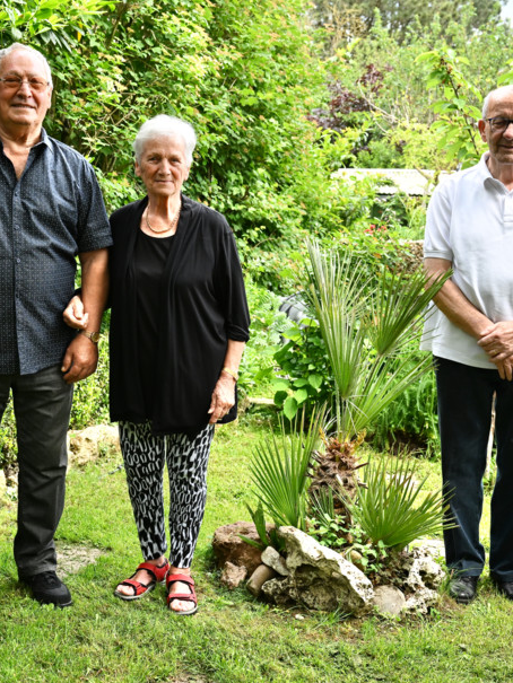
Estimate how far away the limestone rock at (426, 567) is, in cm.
346.3
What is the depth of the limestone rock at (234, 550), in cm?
372.9
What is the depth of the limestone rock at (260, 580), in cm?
350.2
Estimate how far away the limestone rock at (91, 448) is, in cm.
560.2
